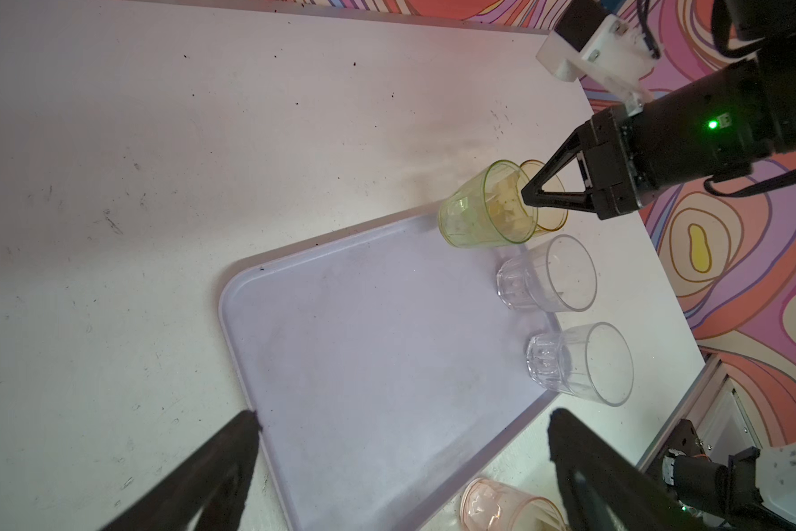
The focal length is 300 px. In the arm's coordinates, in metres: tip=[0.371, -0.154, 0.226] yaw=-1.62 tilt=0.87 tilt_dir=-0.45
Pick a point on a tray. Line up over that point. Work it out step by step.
Tray: pixel (367, 357)
Spot straight below the gripper: (302, 386)
Offset right in the image ≈ 0.061 m
Offset up in the image ≈ 0.025 m
Image right, in the arm's axes = (cos(yaw), sin(yaw)) = (cos(-1.62), sin(-1.62)) = (-0.049, -0.999)
Image up, in the arm's axes = (-sin(yaw), cos(yaw)) = (0.999, -0.049)
Move = offset right * image right + offset up * image up = 0.061 * (-0.049, -0.999) + 0.025 * (0.999, -0.049) = (0.022, -0.062) m
Target = tip + move = (0.371, -0.154) + (0.022, -0.062) = (0.393, -0.216) m
Length of the move = sqrt(0.022^2 + (-0.062)^2) = 0.066 m
Already lined up (within 0.02 m)? 0.066 >= 0.02, so no
